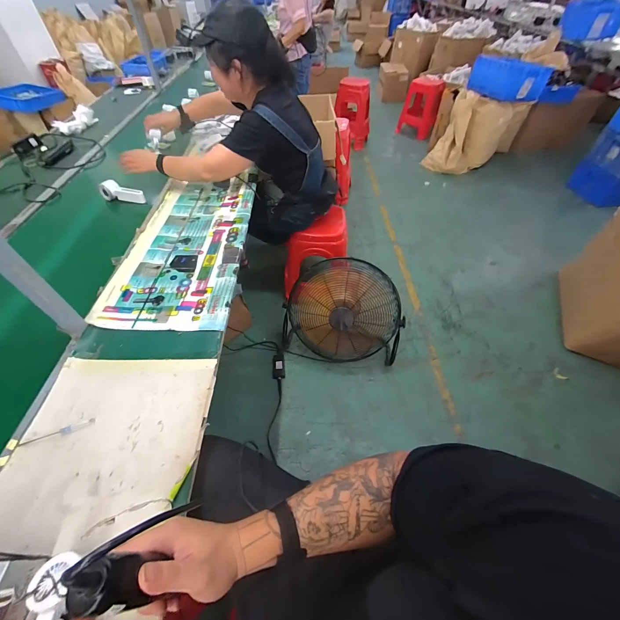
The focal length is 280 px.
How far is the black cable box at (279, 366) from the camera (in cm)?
145.4
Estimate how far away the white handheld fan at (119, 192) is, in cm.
103.2
